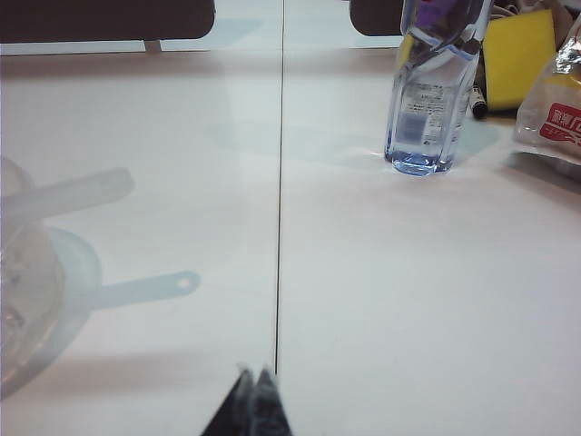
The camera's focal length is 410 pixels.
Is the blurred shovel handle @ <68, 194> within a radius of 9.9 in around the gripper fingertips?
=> nope
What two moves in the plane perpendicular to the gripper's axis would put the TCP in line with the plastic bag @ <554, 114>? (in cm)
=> 21.6 right and 2.5 down
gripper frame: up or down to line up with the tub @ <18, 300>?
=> down
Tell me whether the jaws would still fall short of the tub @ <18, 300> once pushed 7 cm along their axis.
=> yep
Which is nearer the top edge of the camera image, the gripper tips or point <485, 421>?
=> the gripper tips
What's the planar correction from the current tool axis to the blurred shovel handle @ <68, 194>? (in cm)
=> 18.7 left and 8.5 down
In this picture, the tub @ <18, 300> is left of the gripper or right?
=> left
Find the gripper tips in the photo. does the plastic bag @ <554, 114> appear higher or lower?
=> higher
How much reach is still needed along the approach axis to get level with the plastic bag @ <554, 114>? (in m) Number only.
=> 0.278
